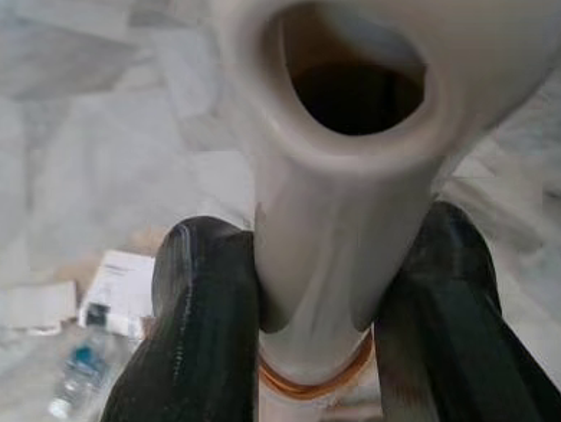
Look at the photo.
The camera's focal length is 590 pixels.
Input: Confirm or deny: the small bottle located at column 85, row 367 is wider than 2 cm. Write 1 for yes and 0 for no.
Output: 1
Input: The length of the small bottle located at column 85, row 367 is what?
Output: It's 12.3 cm long.
